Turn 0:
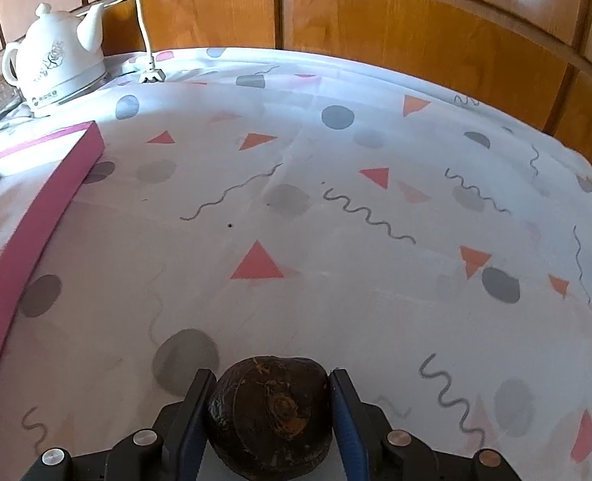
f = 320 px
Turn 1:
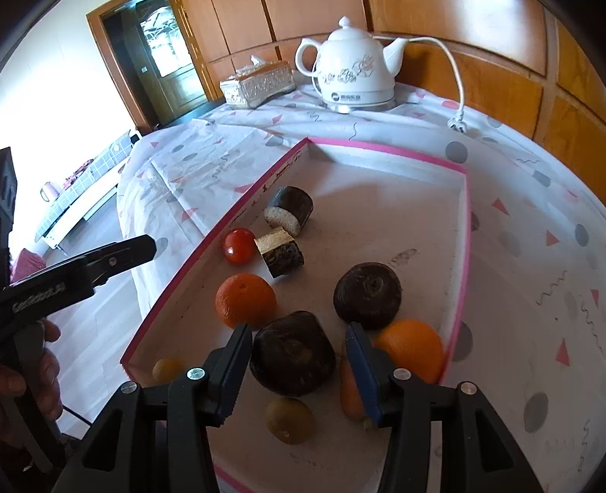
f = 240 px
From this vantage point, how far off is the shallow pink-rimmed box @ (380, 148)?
228 millimetres.

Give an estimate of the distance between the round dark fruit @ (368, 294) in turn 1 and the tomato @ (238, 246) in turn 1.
103 millimetres.

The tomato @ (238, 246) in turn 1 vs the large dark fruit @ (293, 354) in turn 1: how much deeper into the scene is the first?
75 millimetres.

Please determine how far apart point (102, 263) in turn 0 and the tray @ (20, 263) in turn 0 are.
55 millimetres.

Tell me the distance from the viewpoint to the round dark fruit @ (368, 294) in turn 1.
132 millimetres.

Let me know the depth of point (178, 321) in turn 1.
166 millimetres.

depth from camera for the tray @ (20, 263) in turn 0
132 millimetres.

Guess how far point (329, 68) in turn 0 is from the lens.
349 millimetres.

